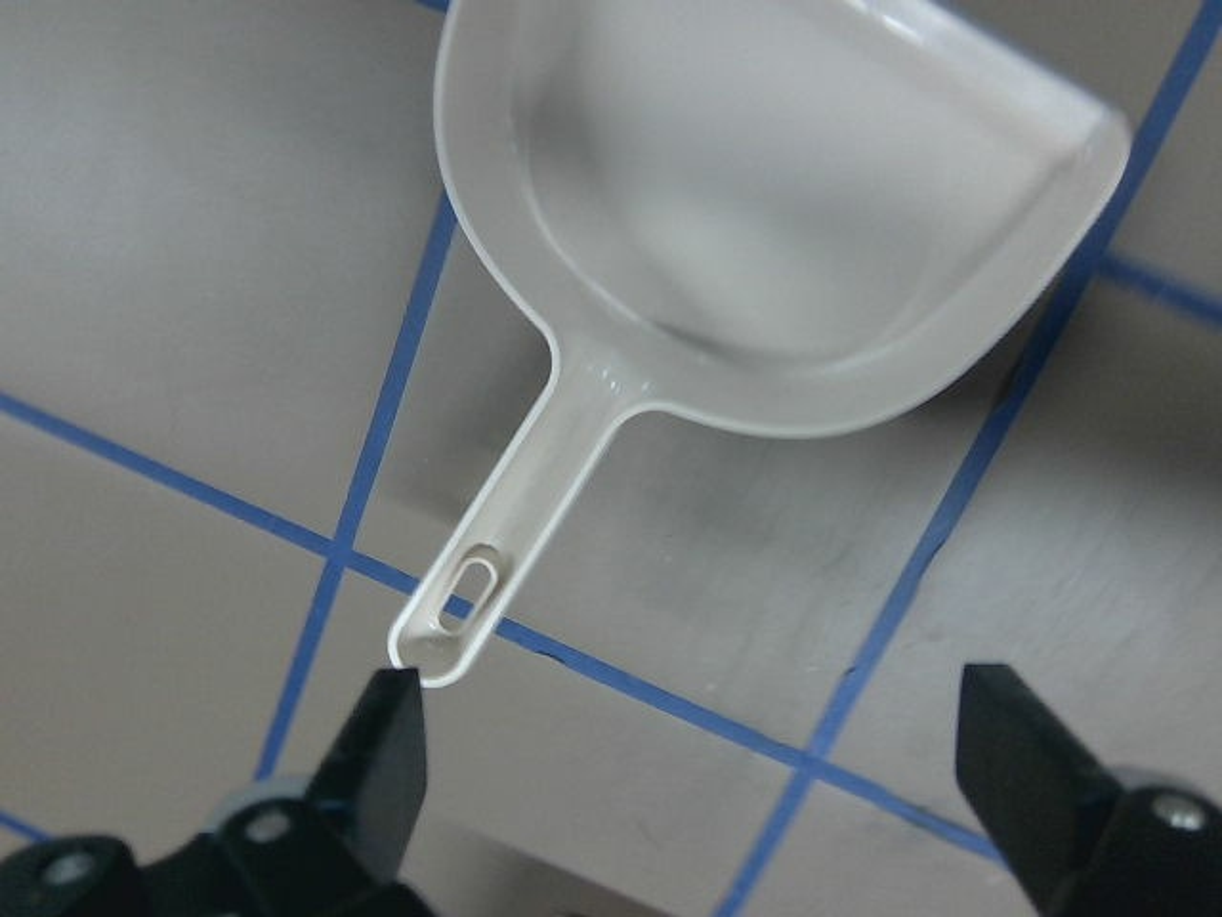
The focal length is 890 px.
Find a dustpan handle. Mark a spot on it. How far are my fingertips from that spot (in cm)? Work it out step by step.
Where the fingertips would meet: at (690, 672), depth: about 15.9 cm
Dustpan handle: at (503, 533), depth: about 34.6 cm
Forward = object depth - fingertip depth = 34.6 - 15.9 = 18.7 cm
Right of the fingertips: about -5.9 cm
Down from the fingertips: about -0.8 cm
Straight-line distance = sqrt(forward^2 + right^2 + down^2) = sqrt(18.7^2 + (-5.9)^2 + (-0.8)^2) = 19.6 cm
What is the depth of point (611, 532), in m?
0.388
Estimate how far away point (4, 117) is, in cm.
37.8
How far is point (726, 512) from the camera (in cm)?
38.0
